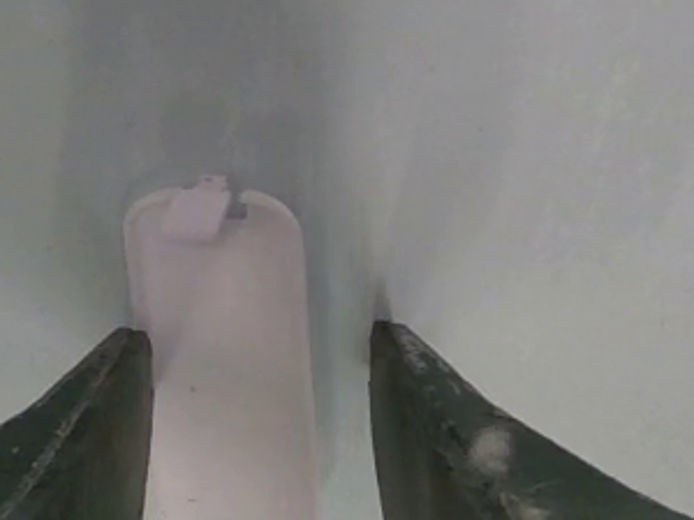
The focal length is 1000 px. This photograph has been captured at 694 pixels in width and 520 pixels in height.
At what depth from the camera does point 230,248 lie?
0.136 meters

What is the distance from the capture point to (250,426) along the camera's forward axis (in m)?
0.146

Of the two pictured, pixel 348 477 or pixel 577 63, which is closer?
pixel 577 63

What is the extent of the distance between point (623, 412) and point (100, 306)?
78mm

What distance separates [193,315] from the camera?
139mm

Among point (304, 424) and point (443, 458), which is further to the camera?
point (304, 424)

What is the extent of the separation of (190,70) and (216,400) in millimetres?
48

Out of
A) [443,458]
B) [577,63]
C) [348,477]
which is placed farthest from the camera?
[348,477]

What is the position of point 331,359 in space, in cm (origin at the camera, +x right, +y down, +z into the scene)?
(-0.3, 1.4, 14.5)

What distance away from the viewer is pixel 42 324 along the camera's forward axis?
0.456 ft

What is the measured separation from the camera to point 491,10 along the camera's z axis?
5.06 inches

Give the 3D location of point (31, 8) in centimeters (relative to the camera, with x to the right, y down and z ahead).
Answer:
(-4.0, -3.2, 12.3)

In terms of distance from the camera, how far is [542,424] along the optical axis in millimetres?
152

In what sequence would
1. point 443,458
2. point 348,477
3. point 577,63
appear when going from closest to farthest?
point 443,458 < point 577,63 < point 348,477

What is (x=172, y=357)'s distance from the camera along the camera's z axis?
141 millimetres

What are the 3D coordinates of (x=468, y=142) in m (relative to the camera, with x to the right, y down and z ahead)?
(0.016, -0.016, 0.135)

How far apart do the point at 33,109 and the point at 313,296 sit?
46 millimetres

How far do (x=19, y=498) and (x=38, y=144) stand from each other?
61 mm

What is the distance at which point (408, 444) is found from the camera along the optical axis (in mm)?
111

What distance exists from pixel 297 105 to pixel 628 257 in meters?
0.051

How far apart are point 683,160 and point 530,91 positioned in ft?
0.078

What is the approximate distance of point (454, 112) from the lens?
0.133 m

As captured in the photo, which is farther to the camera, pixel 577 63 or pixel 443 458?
pixel 577 63
